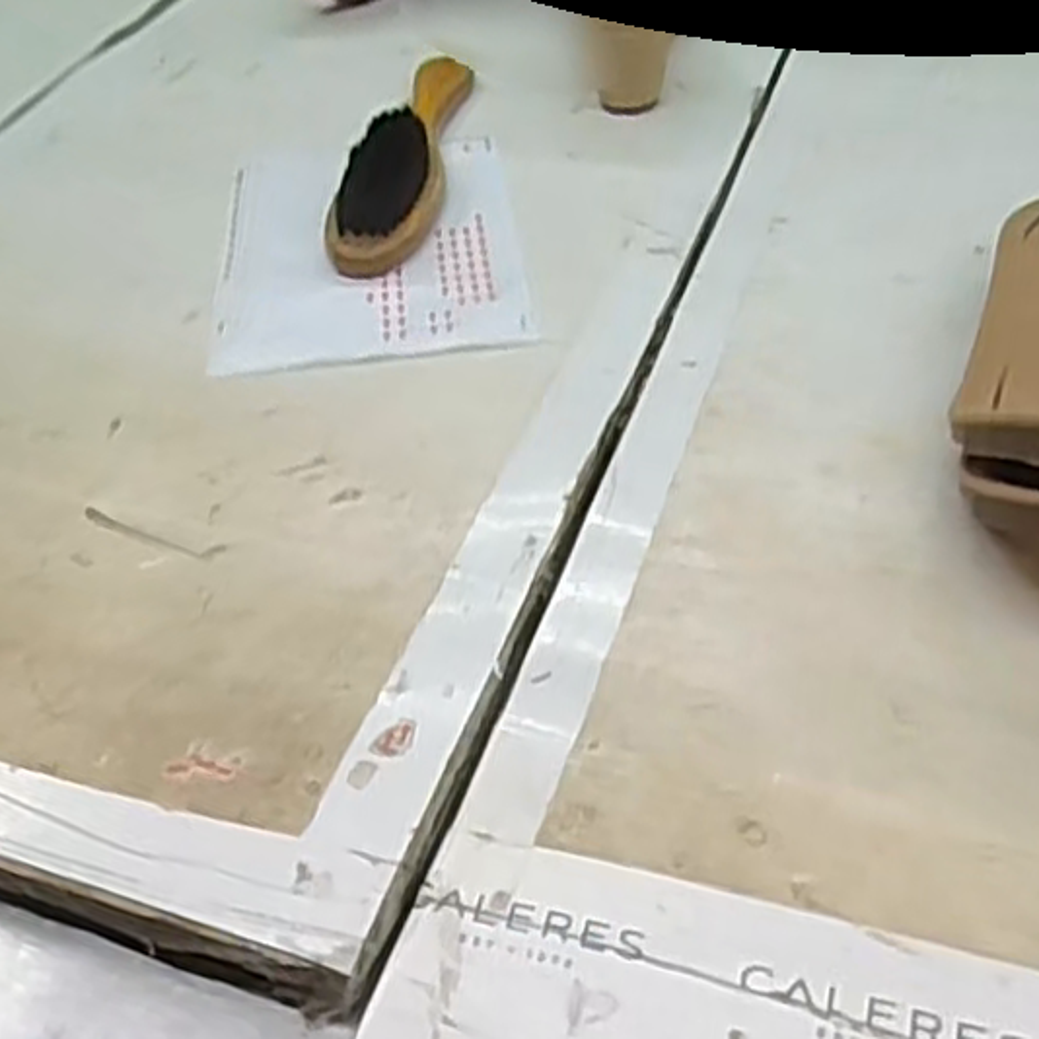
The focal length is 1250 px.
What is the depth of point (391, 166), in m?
0.645
